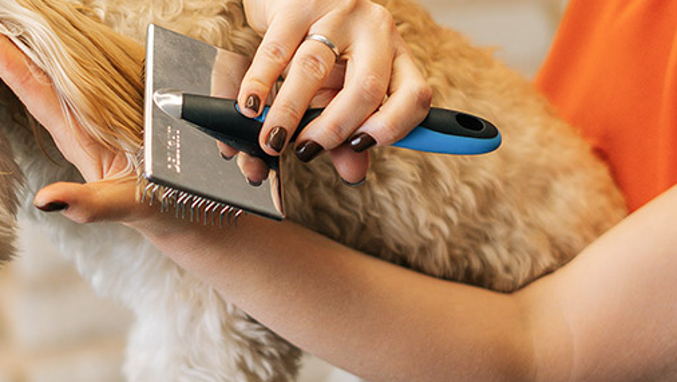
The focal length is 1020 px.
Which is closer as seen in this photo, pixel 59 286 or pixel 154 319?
pixel 154 319

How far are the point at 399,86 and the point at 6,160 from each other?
256 millimetres

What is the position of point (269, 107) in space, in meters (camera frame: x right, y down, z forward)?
(-0.04, -0.04, 0.54)

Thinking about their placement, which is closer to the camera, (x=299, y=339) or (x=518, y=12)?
(x=299, y=339)

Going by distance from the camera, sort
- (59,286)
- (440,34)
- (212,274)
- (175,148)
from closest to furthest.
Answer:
(175,148), (212,274), (440,34), (59,286)

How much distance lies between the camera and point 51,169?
2.16 feet

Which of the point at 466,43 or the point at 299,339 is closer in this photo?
the point at 299,339

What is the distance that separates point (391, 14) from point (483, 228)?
166mm

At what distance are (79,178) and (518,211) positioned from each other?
0.99 feet

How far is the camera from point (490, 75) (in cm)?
76

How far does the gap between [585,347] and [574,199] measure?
11 centimetres

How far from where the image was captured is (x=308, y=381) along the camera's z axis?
1569mm

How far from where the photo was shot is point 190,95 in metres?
0.51

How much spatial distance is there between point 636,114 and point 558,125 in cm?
9

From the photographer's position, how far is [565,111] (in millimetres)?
912

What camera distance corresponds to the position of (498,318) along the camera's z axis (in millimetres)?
688

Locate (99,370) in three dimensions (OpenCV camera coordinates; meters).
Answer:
(-0.34, 0.26, 1.45)

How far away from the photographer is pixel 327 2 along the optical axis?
0.58 meters

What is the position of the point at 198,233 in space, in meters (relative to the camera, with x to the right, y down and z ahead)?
(-0.08, 0.03, 0.60)

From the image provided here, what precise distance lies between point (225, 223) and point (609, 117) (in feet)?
1.29

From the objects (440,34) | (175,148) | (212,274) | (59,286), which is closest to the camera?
(175,148)

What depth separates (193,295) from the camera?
0.69m

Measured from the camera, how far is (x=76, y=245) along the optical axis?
0.71m
